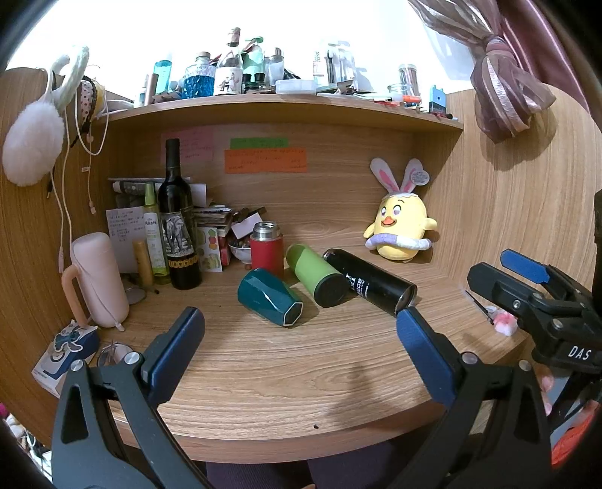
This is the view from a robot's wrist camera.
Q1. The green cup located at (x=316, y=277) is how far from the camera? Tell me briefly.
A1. Roughly 15.3 inches from the viewpoint.

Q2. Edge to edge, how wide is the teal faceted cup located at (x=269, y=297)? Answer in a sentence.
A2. I'd put it at 2.5 inches.

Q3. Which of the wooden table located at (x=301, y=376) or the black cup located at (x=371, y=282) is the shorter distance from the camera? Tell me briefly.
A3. Closer: the wooden table

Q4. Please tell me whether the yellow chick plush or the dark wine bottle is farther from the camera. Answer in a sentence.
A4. The yellow chick plush is further away.

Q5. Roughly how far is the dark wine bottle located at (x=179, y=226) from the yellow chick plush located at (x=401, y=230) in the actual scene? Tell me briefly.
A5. Close to 19.1 inches.

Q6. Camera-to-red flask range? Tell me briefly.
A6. About 16.0 inches.

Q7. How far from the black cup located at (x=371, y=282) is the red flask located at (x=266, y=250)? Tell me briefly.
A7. Somewhere around 7.5 inches.

